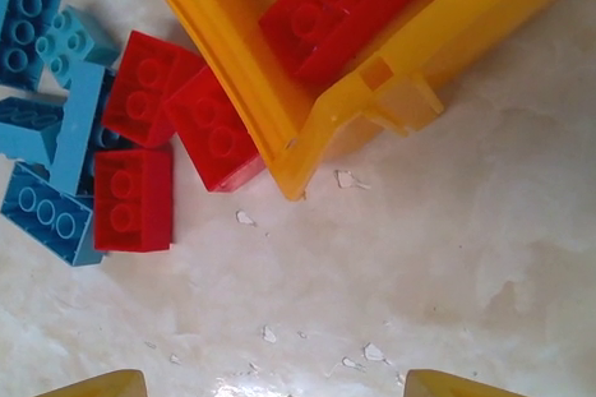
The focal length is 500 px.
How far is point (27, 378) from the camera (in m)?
0.298
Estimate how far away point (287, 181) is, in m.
0.180
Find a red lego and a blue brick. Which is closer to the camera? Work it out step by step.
Red lego: at (157, 65), depth ≈ 22.9 cm
Blue brick: at (21, 7), depth ≈ 27.2 cm
Compare the depths: 22.9 < 27.2
Closer to the camera: red lego
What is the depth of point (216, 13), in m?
0.190
